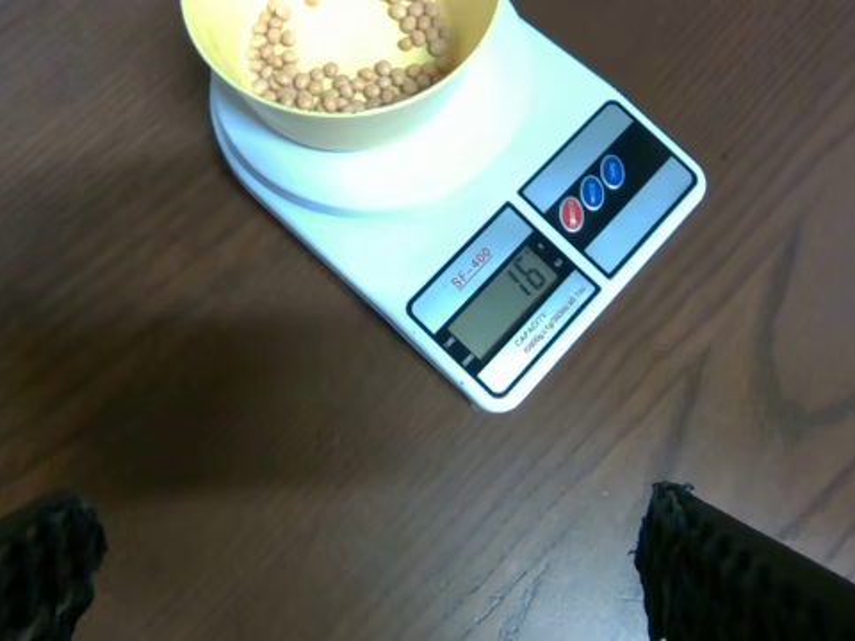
Do I correct left or right to get aligned with the bowl at (346, 29)? left
Do I correct left or right to get aligned with the scale at (488, 223)? right
The scale at (488, 223) — how far ahead of the fingertips along the approach axis? Use cm. 17.3 centimeters
